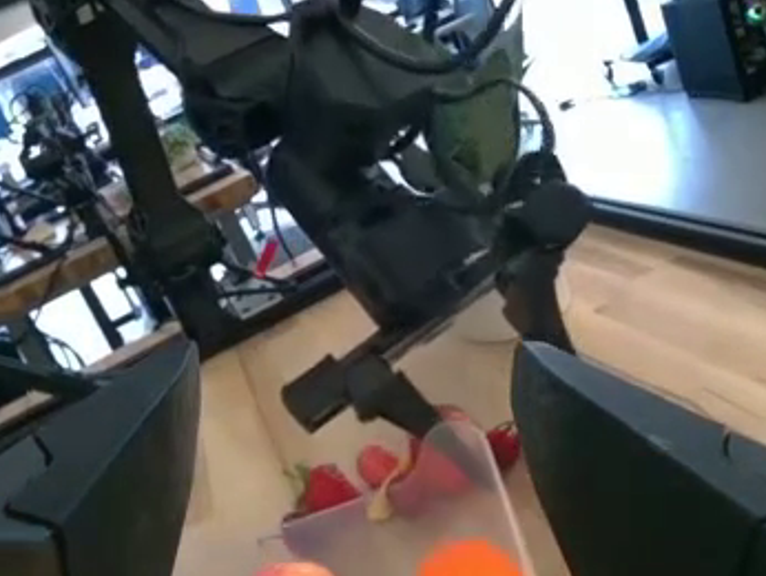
What planar move lines the claw up with the strawberry at (377, 464), no forward motion? -> right by 33 millimetres, then down by 223 millimetres
camera to the strawberry at (377, 464) distance pls -> 444 millimetres
